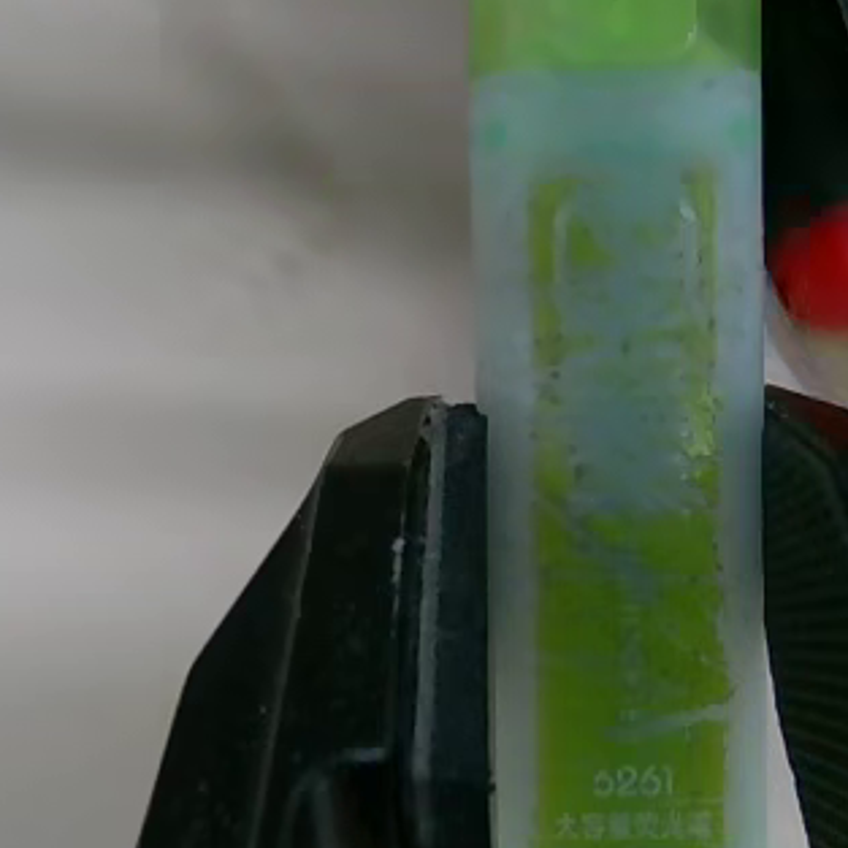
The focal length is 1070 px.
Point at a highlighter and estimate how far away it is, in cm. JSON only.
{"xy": [610, 209], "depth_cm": 8.8}
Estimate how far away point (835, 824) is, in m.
0.073
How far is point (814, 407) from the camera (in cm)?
9.0
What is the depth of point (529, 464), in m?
0.088
